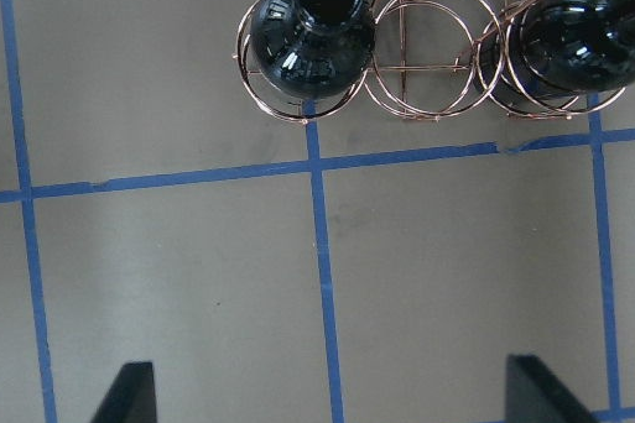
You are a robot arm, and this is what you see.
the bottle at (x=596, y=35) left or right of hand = right
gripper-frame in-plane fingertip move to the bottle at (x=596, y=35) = 15.3 centimetres right / 11.1 centimetres up
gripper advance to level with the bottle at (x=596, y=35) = 15.3 centimetres
